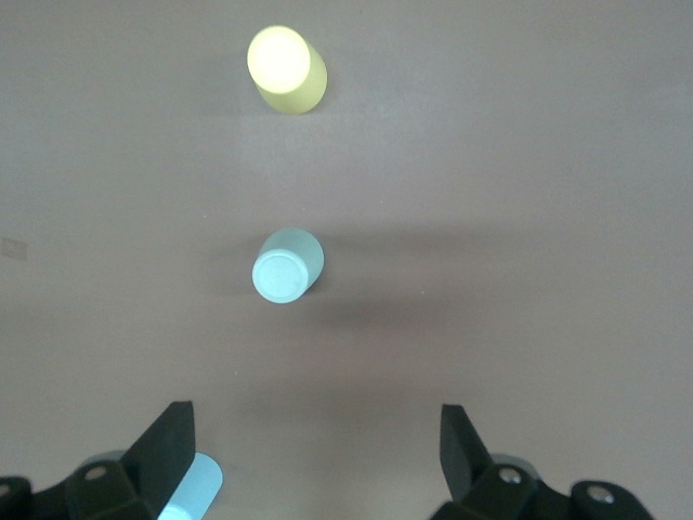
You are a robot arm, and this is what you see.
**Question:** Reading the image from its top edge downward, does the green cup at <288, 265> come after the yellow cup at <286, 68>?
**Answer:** yes

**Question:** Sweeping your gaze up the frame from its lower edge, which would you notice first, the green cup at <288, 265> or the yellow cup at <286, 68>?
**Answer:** the green cup

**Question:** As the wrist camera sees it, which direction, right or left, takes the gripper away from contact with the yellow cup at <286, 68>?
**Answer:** right

